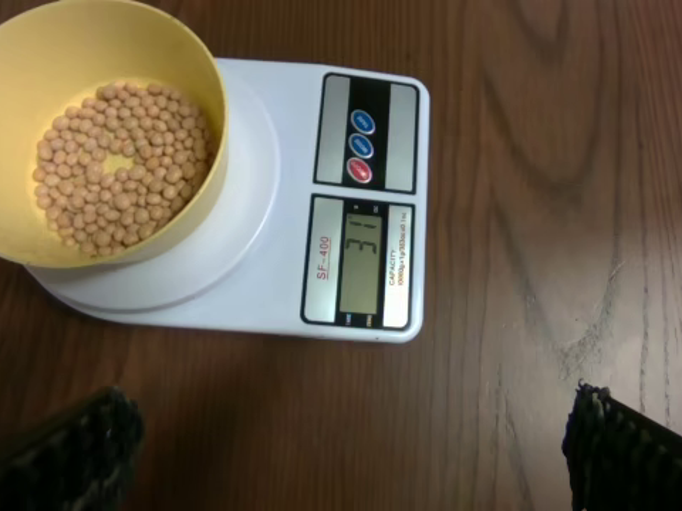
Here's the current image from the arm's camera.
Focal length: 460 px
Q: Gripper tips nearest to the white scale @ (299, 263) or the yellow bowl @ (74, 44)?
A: The white scale — that one's closer.
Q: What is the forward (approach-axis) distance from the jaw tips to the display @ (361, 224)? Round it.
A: 16cm along the approach axis.
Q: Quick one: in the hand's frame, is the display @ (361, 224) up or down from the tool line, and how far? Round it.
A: The up/down offset of the display @ (361, 224) from the tool axis, in the tool frame, is 2cm down.
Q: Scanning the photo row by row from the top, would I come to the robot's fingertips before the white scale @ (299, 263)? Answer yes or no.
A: No.
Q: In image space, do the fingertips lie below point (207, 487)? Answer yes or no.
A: No.
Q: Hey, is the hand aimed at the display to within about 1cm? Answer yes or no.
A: no
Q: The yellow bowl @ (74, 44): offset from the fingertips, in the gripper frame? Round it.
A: Go 13cm to the left, 7cm up and 16cm forward.
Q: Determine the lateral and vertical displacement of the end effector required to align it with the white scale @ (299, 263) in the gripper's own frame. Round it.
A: Aligning the claw with the white scale @ (299, 263) in the gripper's own frame takes 3cm to the left and 4cm down.
